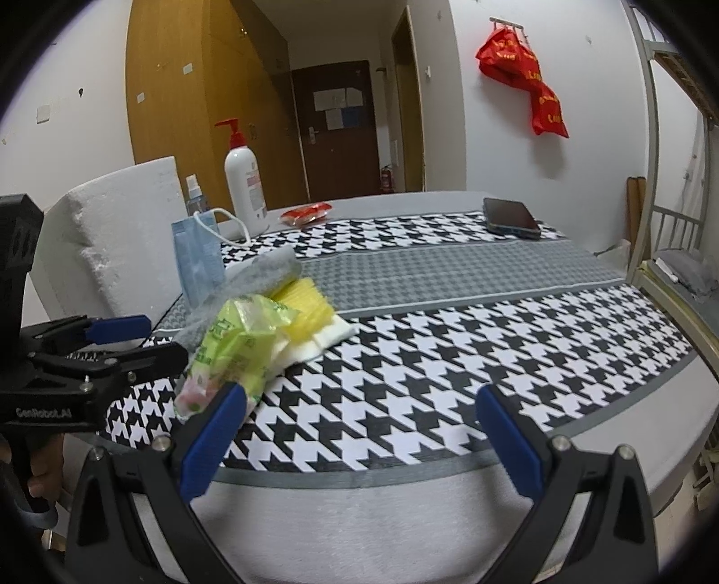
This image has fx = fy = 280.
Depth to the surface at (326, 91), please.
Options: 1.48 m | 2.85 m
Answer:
2.85 m
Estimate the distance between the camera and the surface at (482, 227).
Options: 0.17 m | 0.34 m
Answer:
0.34 m
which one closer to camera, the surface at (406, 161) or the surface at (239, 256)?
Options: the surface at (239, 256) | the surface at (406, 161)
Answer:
the surface at (239, 256)
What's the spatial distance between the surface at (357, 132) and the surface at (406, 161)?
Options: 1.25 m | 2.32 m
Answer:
1.25 m
